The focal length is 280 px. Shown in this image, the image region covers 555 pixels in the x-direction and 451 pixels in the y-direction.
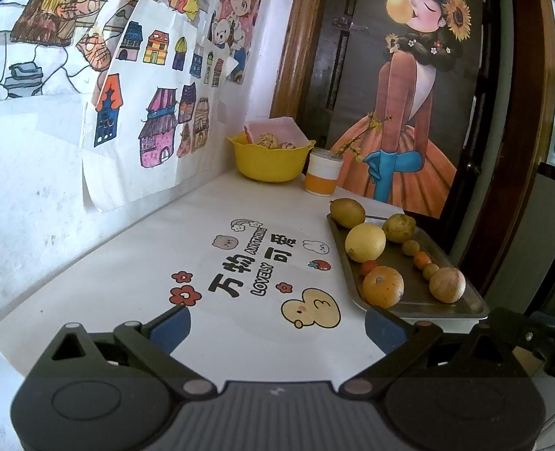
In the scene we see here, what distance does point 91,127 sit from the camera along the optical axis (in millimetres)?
222

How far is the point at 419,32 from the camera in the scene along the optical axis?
770 millimetres

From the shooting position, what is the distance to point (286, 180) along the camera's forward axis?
655mm

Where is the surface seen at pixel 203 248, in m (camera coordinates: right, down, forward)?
(-0.091, 0.028, 0.328)

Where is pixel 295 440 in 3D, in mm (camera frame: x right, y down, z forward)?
(3, 40, 40)

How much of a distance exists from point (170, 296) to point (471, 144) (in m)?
1.258

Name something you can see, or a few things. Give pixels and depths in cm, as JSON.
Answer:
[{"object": "grey metal tray", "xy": [416, 302], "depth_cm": 29.8}, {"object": "orange fruit", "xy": [382, 285], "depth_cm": 26.9}, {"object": "yellow bowl", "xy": [270, 160], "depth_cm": 59.7}, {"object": "yellow lemon", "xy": [365, 242], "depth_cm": 35.2}, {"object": "tan round fruit", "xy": [447, 285], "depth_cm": 28.9}]

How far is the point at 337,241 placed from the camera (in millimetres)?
407

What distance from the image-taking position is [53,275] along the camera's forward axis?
20.6 centimetres

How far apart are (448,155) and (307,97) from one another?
637 millimetres

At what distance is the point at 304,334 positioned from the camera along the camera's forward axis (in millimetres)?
227

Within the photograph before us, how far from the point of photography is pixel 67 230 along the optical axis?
8.75 inches

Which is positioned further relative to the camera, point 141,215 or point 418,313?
point 141,215

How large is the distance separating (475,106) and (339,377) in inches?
48.73

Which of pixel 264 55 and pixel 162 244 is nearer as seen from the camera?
pixel 162 244

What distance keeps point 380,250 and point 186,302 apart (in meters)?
0.259

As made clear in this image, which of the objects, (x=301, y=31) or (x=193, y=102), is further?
(x=301, y=31)

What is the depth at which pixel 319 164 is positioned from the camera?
0.624 metres
